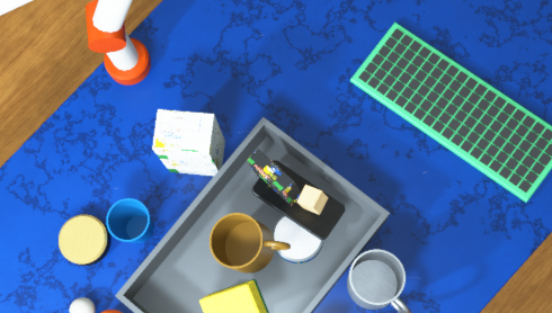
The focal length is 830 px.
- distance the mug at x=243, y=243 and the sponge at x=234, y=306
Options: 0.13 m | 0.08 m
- 0.13 m
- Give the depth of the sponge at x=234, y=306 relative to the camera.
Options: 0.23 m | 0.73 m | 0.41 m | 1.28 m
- 1.28 m
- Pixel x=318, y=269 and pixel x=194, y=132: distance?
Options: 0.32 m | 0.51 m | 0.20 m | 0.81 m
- 0.32 m
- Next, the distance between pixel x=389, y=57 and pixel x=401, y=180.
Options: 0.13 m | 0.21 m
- 0.21 m
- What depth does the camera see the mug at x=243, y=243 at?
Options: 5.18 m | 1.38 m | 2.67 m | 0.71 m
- 1.38 m
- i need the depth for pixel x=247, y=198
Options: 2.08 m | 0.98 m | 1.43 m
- 1.43 m
